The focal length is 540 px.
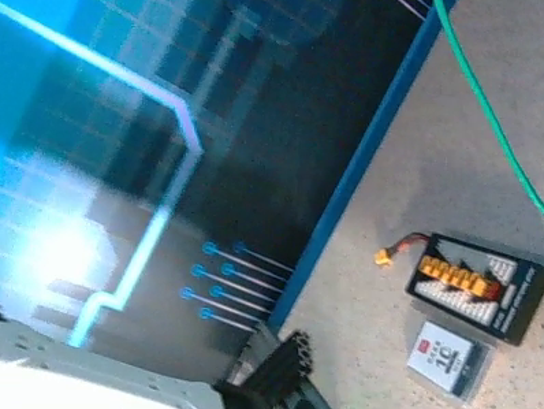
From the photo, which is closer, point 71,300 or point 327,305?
point 327,305

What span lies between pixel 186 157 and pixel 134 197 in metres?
0.086

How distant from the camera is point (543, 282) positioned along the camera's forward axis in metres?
0.397

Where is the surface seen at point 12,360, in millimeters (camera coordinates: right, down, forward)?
(-175, 106, 375)

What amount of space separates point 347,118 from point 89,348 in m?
0.490

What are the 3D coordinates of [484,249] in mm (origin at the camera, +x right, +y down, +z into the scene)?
(188, 40, 456)

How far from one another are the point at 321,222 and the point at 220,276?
0.170 metres

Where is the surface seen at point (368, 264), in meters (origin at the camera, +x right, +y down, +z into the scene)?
(0.116, 0.072, 0.634)

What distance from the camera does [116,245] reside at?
738 mm

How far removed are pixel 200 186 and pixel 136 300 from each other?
0.182 m

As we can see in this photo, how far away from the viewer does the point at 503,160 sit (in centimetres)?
51.0

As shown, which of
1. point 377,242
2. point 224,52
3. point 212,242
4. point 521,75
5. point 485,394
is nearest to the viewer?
point 485,394

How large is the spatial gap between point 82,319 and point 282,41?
0.463 meters

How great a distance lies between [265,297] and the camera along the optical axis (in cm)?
81.7

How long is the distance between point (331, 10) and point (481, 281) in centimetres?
47.3

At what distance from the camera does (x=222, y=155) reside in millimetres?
752

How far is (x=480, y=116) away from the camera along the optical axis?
0.572 meters

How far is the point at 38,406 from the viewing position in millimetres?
387

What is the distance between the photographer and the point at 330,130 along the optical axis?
2.596 feet

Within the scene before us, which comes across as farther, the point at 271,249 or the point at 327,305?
the point at 271,249

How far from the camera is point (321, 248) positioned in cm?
77.7

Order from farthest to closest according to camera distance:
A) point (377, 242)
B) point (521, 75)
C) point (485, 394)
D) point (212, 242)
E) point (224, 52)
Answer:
point (212, 242)
point (224, 52)
point (377, 242)
point (521, 75)
point (485, 394)

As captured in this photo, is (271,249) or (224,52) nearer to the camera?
(224,52)
